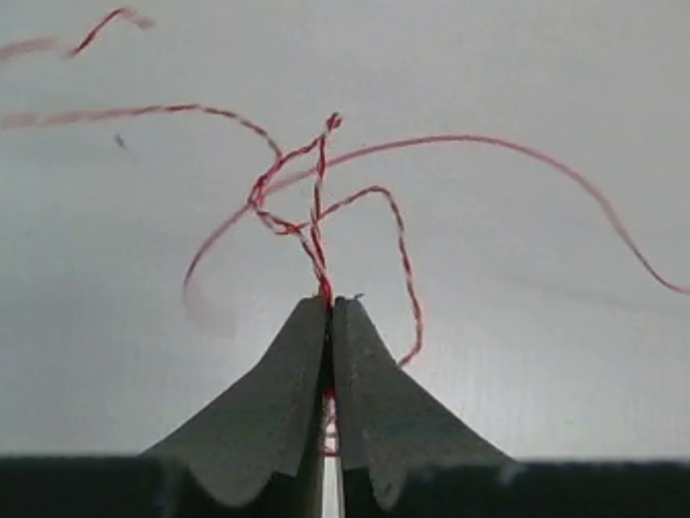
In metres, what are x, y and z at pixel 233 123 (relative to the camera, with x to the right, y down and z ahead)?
(-0.046, -0.057, 0.332)

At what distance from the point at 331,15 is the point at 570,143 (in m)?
0.122

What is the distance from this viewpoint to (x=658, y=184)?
0.368 m

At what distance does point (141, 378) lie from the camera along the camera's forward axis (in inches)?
12.32

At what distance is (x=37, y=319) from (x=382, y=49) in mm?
182

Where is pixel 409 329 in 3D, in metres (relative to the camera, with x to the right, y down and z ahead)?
(0.027, 0.029, 0.336)

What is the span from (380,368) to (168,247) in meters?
0.227

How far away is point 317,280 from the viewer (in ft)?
1.059

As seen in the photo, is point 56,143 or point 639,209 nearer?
point 56,143

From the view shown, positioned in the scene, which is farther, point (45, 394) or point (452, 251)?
point (452, 251)

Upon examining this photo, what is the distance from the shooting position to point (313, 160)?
337 mm

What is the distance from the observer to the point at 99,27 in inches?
12.85

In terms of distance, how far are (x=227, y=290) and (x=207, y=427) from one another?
238mm

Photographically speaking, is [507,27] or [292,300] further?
[507,27]

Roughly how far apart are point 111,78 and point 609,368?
0.804 feet

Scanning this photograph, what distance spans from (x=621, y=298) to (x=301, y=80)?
17.1 centimetres

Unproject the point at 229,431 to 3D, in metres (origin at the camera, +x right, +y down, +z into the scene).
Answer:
(-0.012, 0.018, 0.086)

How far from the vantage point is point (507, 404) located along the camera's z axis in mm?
341

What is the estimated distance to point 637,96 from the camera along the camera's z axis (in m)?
0.371

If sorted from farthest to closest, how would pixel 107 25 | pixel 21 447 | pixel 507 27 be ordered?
pixel 507 27 → pixel 107 25 → pixel 21 447

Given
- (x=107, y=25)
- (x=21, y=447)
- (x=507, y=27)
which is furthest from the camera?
(x=507, y=27)

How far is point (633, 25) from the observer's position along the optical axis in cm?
37.6

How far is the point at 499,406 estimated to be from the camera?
34.0 centimetres
